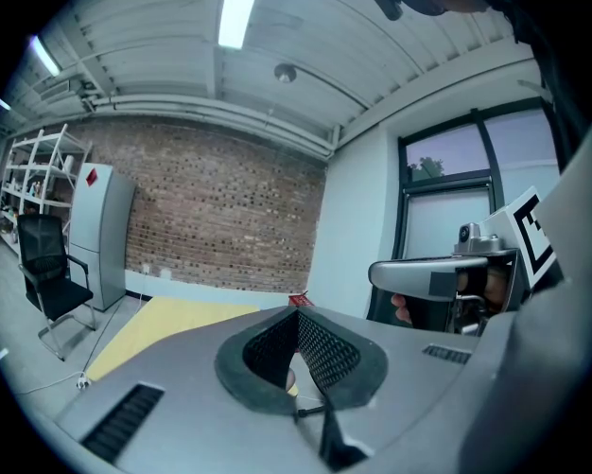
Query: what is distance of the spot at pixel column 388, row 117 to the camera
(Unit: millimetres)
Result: 1126mm
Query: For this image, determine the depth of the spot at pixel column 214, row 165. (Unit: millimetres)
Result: 1534mm
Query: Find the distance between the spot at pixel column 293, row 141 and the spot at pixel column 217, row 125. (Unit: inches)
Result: 41.7in
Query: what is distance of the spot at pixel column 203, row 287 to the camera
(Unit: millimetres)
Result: 1577mm
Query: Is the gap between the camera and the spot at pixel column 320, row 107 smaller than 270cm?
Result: yes
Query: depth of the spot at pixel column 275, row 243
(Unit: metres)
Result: 1.928m
